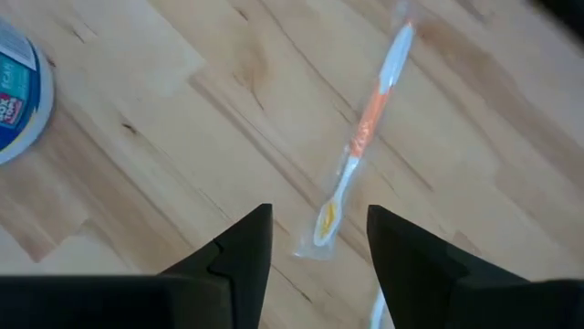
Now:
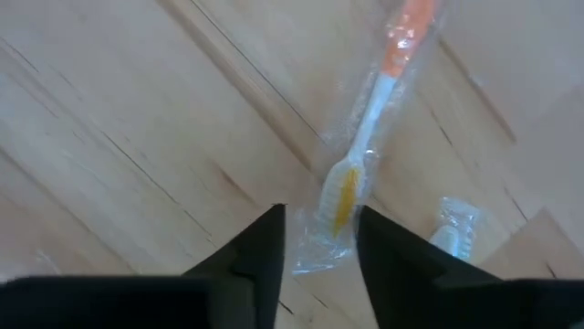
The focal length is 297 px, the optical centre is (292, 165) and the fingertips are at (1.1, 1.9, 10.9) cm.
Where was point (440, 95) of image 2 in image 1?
[384, 165]
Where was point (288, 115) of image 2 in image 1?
[298, 175]
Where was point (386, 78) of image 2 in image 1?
[353, 157]
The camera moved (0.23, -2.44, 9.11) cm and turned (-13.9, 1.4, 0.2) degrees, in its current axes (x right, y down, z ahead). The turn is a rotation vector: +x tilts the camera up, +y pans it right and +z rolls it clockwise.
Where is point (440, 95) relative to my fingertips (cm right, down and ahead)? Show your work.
Match in image 1: (384, 165)
Lens distortion: small
Corrected for the turn = (384, 165) rotated by (13.9, -1.4, -0.2) degrees = (379, 91)
Disparity in x = 379 - 440 = -61 px
Pixels from centre = 379 - 292 = 87 px
Depth = (focal length * move right - pixels from centre * move ahead) / disparity = (297 * 0.23 - 87 * 9.11) / (-61) = (68.31 - 792.57) / (-61) = -724.26 / (-61) = 11.9 cm
Right of the camera = (x - centre x) * depth / focal length = (440 - 292) * 11.9 / 297 = 5.9 cm
Down from the camera = (y - centre y) * depth / focal length = (95 - 165) * 11.9 / 297 = -2.8 cm
From the fingertips = (right, down, depth) - fingertips = (5.9, -2.8, 11.9) - (1.1, 1.9, 10.9) = (4.8, -4.7, 1.0) cm
Would the fingertips close on that exact spot? no
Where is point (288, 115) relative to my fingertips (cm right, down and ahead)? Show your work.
Match in image 1: (298, 175)
Lens distortion: small
Corrected for the turn = (298, 175) rotated by (13.9, -1.4, -0.2) degrees = (291, 102)
Disparity in y = 102 - 115 = -13 px
Pixels from centre = 102 - 165 = -63 px
Depth = (focal length * move down - pixels from centre * move ahead) / disparity = (297 * (-2.44) - (-63) * 9.11) / (-13) = (-724.68 - (-573.93)) / (-13) = -150.75 / (-13) = 11.6 cm
Right of the camera = (x - centre x) * depth / focal length = (288 - 292) * 11.6 / 297 = -0.2 cm
Down from the camera = (y - centre y) * depth / focal length = (115 - 165) * 11.6 / 297 = -2.0 cm
From the fingertips = (right, down, depth) - fingertips = (-0.2, -2.0, 11.6) - (1.1, 1.9, 10.9) = (-1.3, -3.9, 0.7) cm
Would the fingertips close on that exact spot? no
